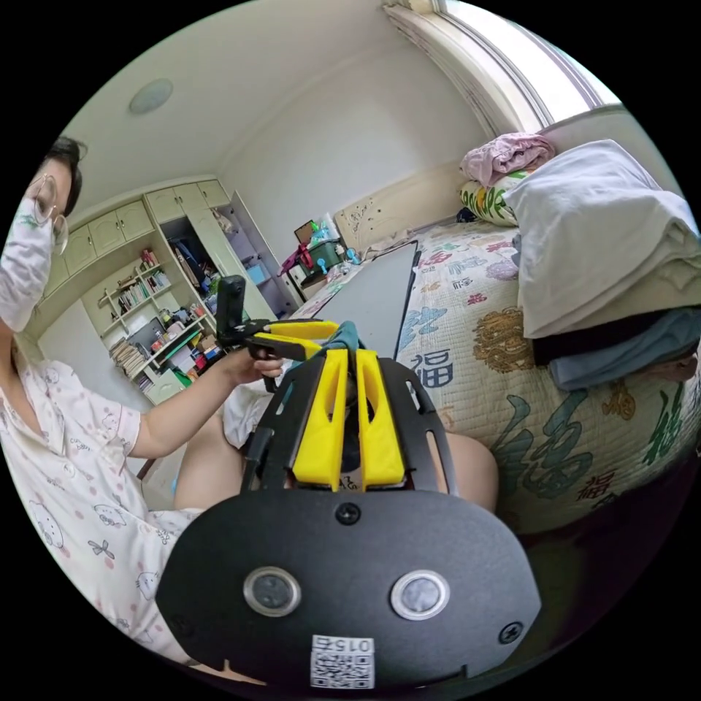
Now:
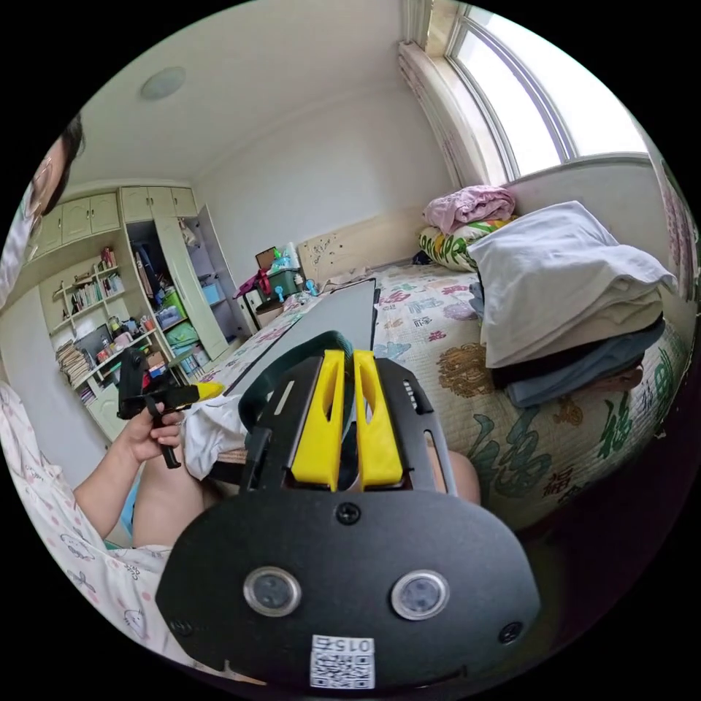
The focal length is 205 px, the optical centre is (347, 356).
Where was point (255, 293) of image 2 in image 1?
[298, 268]
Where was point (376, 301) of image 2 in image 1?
[415, 264]
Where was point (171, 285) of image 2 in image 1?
[215, 271]
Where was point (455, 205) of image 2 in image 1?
[491, 155]
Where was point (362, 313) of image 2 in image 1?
[400, 278]
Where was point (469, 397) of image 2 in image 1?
[506, 373]
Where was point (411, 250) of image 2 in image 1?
[454, 207]
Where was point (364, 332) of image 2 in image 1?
[399, 298]
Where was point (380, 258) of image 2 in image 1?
[423, 218]
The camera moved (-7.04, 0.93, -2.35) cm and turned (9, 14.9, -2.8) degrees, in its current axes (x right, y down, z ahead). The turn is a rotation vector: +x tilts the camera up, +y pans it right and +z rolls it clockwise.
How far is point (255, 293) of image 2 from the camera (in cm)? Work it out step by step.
Match in image 1: (298, 268)
Lens distortion: too large to triangulate
Depth ≈ 354.7 cm
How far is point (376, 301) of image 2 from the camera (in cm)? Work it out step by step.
Match in image 1: (415, 264)
Lens distortion: too large to triangulate
Depth ≈ 148.9 cm
